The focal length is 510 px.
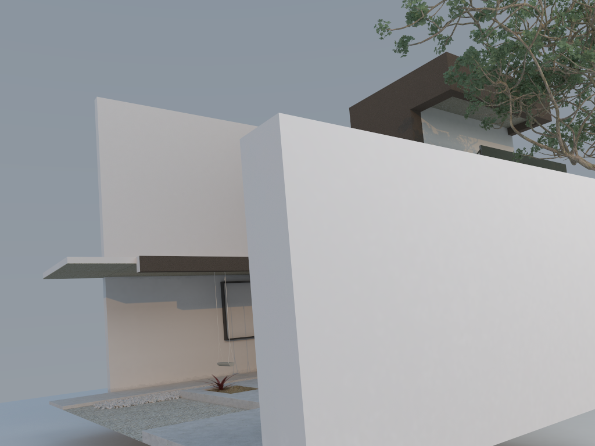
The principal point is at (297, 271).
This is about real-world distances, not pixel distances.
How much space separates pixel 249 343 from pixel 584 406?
25.2 ft

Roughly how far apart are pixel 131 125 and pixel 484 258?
336 inches

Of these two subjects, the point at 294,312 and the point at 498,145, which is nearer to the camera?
the point at 294,312

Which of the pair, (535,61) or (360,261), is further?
(535,61)

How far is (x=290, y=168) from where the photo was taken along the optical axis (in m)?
3.15

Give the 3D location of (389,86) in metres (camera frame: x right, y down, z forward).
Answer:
(1.92, -3.88, 10.77)

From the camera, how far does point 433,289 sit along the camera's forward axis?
3.79 meters

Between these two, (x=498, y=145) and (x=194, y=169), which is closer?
(x=194, y=169)

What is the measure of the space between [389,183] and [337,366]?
137 cm

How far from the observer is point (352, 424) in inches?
125

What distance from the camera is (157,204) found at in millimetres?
10664

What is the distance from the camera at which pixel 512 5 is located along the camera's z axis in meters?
6.15

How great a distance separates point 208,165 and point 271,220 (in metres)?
8.71

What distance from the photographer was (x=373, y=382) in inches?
131

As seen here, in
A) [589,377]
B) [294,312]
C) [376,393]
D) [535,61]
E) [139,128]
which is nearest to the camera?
[294,312]

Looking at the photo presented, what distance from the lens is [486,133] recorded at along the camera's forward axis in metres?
11.8

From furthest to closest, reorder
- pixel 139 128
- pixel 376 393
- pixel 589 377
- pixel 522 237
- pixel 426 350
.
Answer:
pixel 139 128 > pixel 589 377 > pixel 522 237 > pixel 426 350 > pixel 376 393

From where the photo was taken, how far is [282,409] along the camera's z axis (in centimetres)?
314

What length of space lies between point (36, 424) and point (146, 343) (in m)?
3.28

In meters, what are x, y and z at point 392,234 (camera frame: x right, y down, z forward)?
(0.67, -0.26, 3.61)

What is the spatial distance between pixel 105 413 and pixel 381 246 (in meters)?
5.56

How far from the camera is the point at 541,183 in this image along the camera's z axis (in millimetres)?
4913

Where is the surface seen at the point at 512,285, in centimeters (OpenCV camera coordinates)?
(185, 12, 441)
